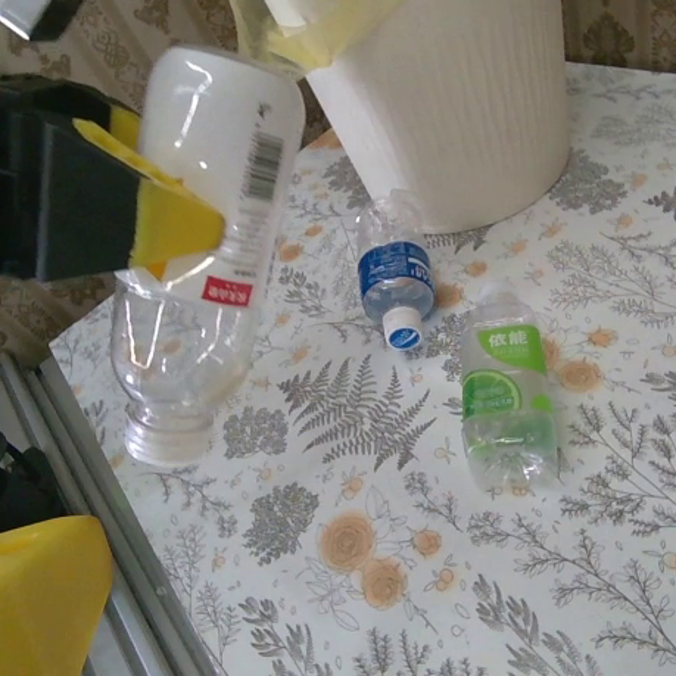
<question>Which one, the green label near (508, 396) or the red label strip, is closer to the gripper's fingertips?
A: the red label strip B: the green label</question>
<answer>A</answer>
<question>The blue label near (393, 279) is fixed in place. Closer to the camera or farther from it: which way does the red label strip have to go to reach it?
A: closer B: farther</question>
<answer>B</answer>
<question>Moving the green label near (508, 396) horizontally to reach the blue label near (393, 279): right or left?
A: right B: left</question>
<answer>B</answer>
<question>Toward the green label near (508, 396) in the image: is the blue label near (393, 279) moved up or down?
A: down B: up</question>
<answer>A</answer>
